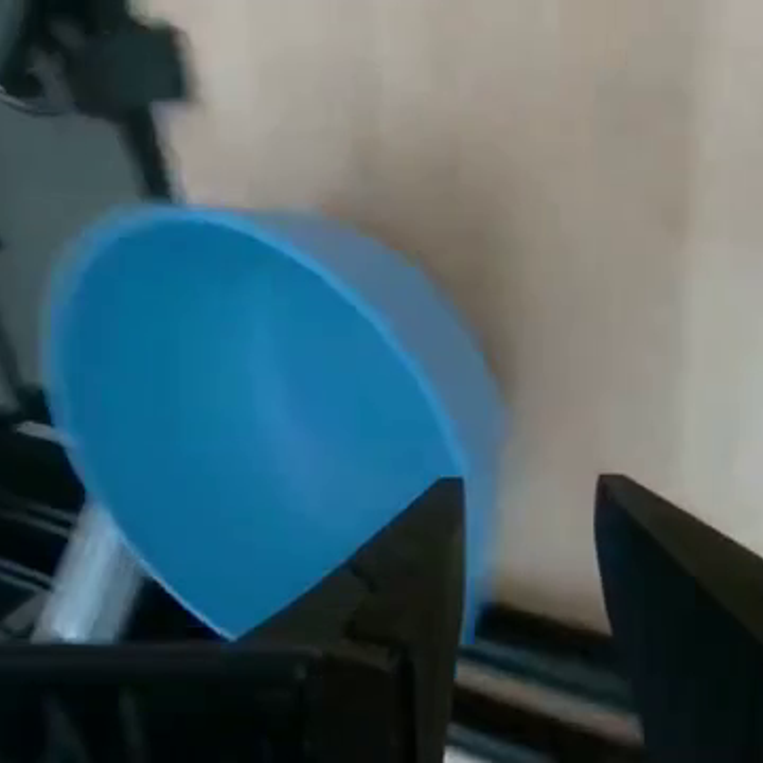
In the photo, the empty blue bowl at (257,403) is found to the left of the gripper.
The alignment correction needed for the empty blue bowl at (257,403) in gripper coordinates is 9 cm to the left and 5 cm down.
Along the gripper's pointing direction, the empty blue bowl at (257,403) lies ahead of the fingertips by 16 cm.
